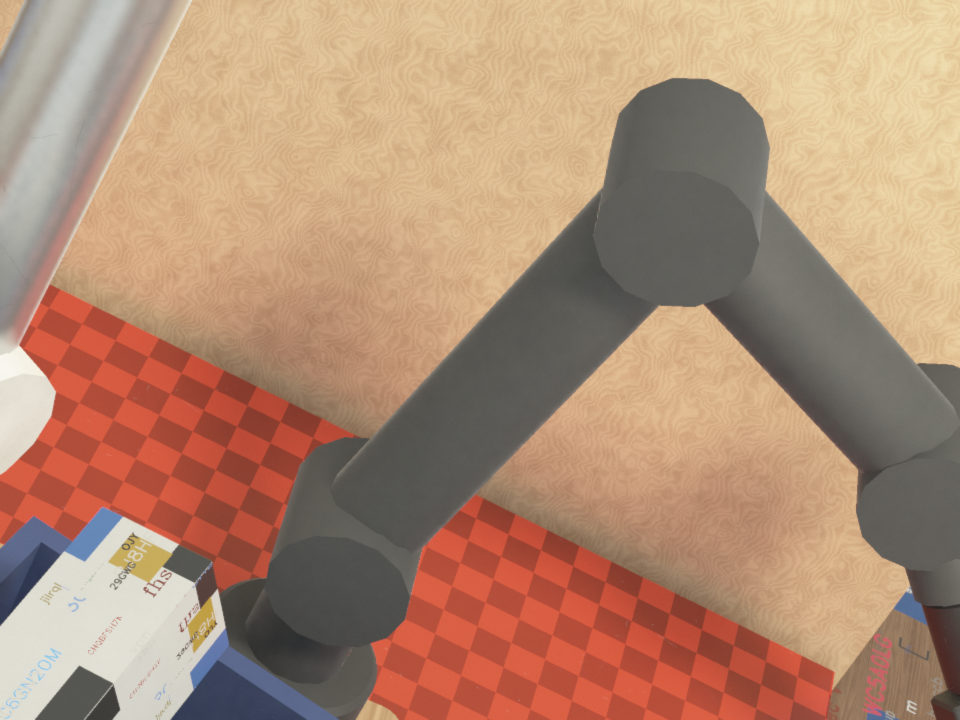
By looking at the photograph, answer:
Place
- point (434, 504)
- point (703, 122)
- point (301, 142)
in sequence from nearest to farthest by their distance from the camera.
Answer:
point (703, 122), point (434, 504), point (301, 142)

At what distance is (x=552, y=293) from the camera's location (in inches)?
53.82

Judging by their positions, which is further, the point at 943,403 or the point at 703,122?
the point at 943,403

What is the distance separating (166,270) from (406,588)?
14.59 inches

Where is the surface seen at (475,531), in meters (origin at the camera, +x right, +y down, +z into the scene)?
(-0.003, 0.108, 1.752)

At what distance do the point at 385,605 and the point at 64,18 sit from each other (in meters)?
0.365

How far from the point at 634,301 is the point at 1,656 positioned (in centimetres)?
34.9

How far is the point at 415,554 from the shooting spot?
1491 millimetres

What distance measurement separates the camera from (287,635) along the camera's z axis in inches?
59.87

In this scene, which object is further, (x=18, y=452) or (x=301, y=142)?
(x=301, y=142)

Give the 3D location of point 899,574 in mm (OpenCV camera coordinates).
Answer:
(267, 136, 1762)

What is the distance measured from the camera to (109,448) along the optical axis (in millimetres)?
1670

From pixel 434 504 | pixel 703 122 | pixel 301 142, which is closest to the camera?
pixel 703 122

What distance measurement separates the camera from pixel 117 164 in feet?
5.624

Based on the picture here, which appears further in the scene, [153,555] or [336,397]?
[336,397]

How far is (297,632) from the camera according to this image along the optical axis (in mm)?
1498

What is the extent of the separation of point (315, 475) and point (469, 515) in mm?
271

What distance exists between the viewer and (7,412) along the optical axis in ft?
4.783

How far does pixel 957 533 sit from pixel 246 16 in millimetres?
515

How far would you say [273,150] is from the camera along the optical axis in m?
1.684

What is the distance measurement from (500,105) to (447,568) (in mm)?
293

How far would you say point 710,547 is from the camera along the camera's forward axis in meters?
1.783

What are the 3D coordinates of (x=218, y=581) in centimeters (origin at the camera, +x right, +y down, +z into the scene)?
(-15.3, 13.0, 162.6)
